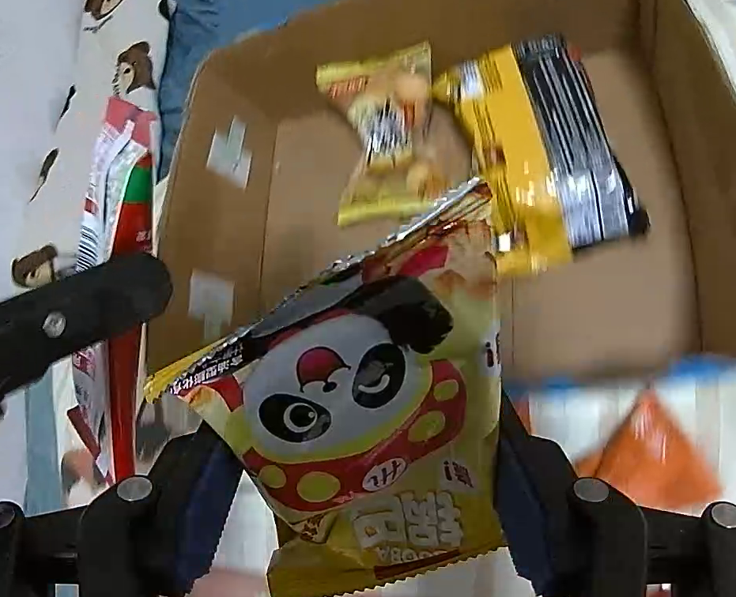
What's the z-distance of the point at [465, 299] from the camera (cm)? Leave out the unit. 8.8
What's the z-distance of the point at [492, 319] from the camera (cm)? Leave out the unit. 9.0
What's the z-distance of the point at [453, 502] from the camera (cm)? Leave out the unit. 10.3
What's the z-distance of the point at [432, 343] from the camera (cm)? Leave out the unit. 8.8
What's the z-distance of the point at [413, 31] from the camera (cm)? Leave out the unit. 30.7
What's the z-distance of the point at [85, 112] from the camera (cm)? Leave out the unit. 99.8
Can you measure the point at [432, 343] to the point at [453, 502] (cm)? Leave out the unit. 4.1
Depth reading at the point at [382, 543] (cm)? Leave out the unit. 11.1
